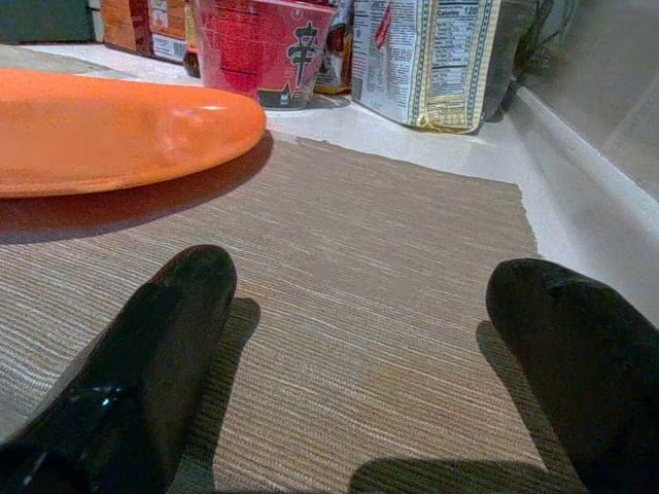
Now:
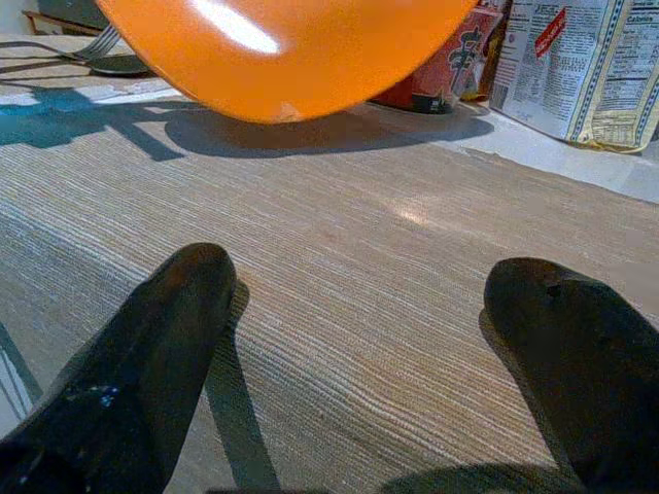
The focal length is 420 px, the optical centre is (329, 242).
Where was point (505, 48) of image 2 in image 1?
[355, 43]
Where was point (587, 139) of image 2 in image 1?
[424, 123]
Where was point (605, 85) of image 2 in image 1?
[433, 73]
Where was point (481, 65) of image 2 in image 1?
[338, 60]
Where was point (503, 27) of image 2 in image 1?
[351, 23]
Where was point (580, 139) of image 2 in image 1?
[418, 123]
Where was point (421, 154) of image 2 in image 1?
hidden
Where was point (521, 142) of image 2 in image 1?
[362, 129]
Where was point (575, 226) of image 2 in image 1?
[357, 200]
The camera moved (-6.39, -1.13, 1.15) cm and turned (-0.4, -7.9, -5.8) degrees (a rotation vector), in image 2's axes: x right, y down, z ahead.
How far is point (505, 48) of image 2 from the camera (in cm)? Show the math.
In image 1: (355, 43)
Lens distortion: small
Without the rotation = (355, 43) rotated by (0.4, 7.9, 5.8) degrees = (435, 42)
Shift in x = 435 - 505 = -70 px
Pixels from centre = 435 - 329 = 106 px
Depth = (focal length · move right - pixels from centre · move ahead) / shift = (420 · (-6.39) - 106 · 1.15) / (-70) = (-2683.8 - 121.9) / (-70) = -2805.7 / (-70) = 40.1 cm
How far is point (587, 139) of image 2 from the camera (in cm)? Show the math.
In image 1: (424, 123)
Lens distortion: small
Without the rotation = (424, 123) rotated by (0.4, 7.9, 5.8) degrees = (500, 128)
Shift in x = 500 - 587 = -87 px
Pixels from centre = 500 - 329 = 171 px
Depth = (focal length · move right - pixels from centre · move ahead) / shift = (420 · (-6.39) - 171 · 1.15) / (-87) = (-2683.8 - 196.65) / (-87) = -2880.45 / (-87) = 33.1 cm
